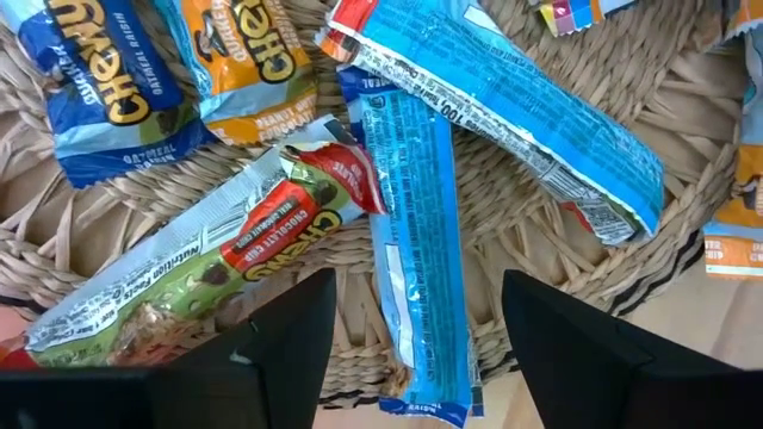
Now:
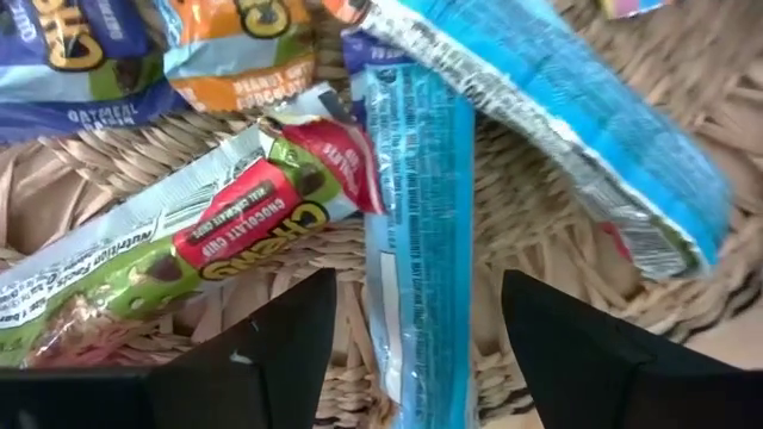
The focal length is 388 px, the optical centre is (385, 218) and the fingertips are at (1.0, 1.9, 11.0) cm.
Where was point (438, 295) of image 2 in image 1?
[437, 275]
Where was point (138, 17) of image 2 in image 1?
[168, 71]
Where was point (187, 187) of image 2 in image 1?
[221, 207]
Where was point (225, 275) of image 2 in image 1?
[262, 276]
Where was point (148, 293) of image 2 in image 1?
[203, 296]
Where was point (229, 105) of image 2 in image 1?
[253, 138]
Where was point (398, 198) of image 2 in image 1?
[397, 199]
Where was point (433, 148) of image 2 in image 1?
[420, 157]
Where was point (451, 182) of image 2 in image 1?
[437, 183]
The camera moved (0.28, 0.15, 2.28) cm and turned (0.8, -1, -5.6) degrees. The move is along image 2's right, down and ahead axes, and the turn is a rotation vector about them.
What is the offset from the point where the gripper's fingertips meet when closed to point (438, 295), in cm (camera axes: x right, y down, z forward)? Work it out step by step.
In image 1: (437, 275)
Lens distortion: small
With the camera's turn undone = (437, 275) rotated by (-0.8, 1, 5.6) degrees = (438, 286)
Disparity in y = 286 - 295 = -9 px, too small to triangulate
Estimated depth ≈ 10.1 cm
Right of the camera = (x - centre x) · depth / focal length = (438 - 385) · 10.1 / 388 = 1.4 cm
Down from the camera = (y - centre y) · depth / focal length = (295 - 218) · 10.1 / 388 = 2.0 cm
Offset = (right, down, depth) - fingertips = (1.4, 2.0, 10.1) - (1.0, 1.9, 11.0) = (0.4, 0.1, -0.9) cm
Between the fingers? yes
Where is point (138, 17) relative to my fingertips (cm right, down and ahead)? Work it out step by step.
In image 1: (168, 71)
Lens distortion: small
With the camera's turn undone = (168, 71) rotated by (-0.8, 1, 5.6) degrees = (193, 59)
Disparity in x = 193 - 138 = 55 px
Pixels from centre = 193 - 385 = -192 px
Depth = (focal length · move right - pixels from centre · move ahead) / disparity = (388 · 0.28 - (-192) · 2.28) / 55 = (108.64 - (-437.76)) / 55 = 546.4 / 55 = 9.9 cm
Right of the camera = (x - centre x) · depth / focal length = (138 - 385) · 9.9 / 388 = -6.3 cm
Down from the camera = (y - centre y) · depth / focal length = (17 - 218) · 9.9 / 388 = -5.1 cm
Offset = (right, down, depth) - fingertips = (-6.3, -5.1, 9.9) - (1.0, 1.9, 11.0) = (-7.3, -7.0, -1.1) cm
Between the fingers? no
